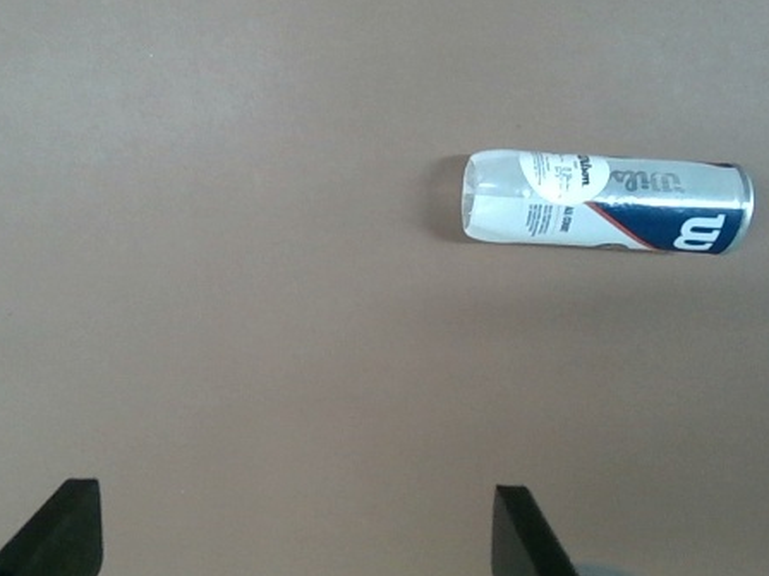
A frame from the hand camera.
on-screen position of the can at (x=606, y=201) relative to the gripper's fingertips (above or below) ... above
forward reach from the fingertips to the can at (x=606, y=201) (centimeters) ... 35.2
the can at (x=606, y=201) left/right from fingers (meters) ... right by 0.213
